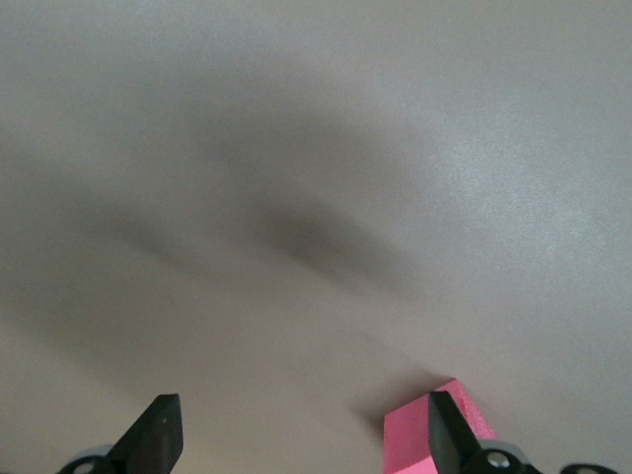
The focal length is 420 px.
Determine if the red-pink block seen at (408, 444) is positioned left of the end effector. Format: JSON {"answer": false}
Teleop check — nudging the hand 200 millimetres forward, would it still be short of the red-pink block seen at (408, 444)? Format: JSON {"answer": false}
